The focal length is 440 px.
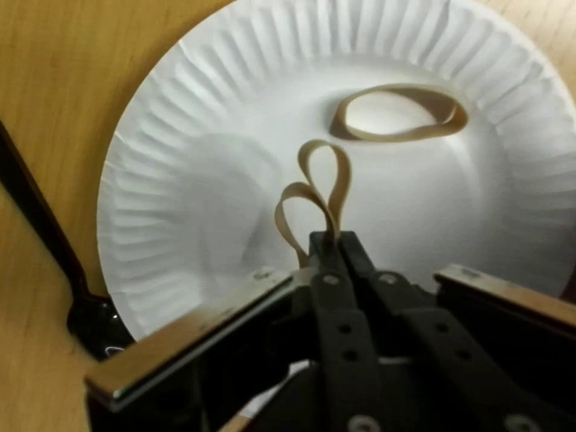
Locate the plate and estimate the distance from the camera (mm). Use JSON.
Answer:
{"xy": [213, 180], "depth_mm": 208}

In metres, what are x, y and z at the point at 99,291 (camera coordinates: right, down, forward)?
(-0.099, 0.040, 0.224)

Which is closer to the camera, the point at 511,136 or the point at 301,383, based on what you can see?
the point at 301,383

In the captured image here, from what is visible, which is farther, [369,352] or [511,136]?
[511,136]

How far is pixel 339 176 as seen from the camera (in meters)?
0.212

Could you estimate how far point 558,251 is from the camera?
21.9 centimetres

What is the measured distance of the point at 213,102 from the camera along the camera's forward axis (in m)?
0.193

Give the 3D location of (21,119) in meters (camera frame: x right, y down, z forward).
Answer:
(-0.121, -0.044, 0.194)

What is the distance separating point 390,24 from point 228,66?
0.069m

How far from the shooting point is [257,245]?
222 millimetres

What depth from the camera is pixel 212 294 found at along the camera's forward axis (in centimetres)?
22.9

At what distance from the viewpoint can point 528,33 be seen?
19.6 cm

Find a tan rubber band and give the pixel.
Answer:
[342,180]

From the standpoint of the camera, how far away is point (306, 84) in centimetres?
19.6

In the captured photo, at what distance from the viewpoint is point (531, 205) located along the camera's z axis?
8.43 inches

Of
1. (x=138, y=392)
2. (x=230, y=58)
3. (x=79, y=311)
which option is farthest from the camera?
(x=79, y=311)

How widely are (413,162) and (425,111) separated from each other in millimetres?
24

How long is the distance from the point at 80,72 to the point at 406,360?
6.93 inches

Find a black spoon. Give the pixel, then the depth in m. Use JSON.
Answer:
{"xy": [27, 186], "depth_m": 0.200}

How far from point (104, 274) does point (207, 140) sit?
8.2 centimetres
